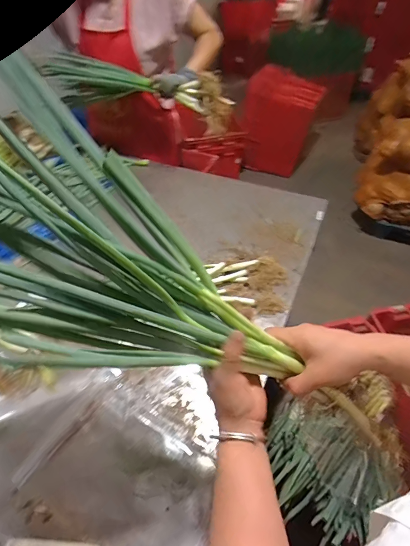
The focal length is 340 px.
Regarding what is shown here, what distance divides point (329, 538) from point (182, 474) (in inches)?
22.25

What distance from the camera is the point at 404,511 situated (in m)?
0.261

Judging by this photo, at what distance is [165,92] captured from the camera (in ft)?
3.818

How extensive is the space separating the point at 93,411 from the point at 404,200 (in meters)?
2.354

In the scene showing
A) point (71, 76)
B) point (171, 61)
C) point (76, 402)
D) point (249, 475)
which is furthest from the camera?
point (171, 61)

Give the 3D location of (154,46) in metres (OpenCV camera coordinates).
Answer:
(-0.175, -0.784, 1.184)

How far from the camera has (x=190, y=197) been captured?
105.0 centimetres

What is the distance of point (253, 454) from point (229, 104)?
1068 millimetres

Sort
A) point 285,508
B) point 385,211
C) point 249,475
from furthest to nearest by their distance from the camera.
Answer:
1. point 385,211
2. point 285,508
3. point 249,475

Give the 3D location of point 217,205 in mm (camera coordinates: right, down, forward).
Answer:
(38, -204, 1039)

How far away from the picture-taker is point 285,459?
3.125 ft

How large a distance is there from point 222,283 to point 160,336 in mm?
480

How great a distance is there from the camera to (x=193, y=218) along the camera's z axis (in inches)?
40.38

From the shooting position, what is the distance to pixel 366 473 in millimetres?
905

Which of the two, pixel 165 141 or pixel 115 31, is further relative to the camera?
pixel 165 141

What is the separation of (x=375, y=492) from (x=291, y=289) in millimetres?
589

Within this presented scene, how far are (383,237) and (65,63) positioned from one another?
7.419ft

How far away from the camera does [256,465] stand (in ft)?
1.131

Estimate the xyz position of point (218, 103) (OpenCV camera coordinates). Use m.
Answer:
(0.043, -0.561, 1.129)

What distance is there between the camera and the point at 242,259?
887mm

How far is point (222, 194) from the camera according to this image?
1.050 metres

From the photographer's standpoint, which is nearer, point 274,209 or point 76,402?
point 76,402
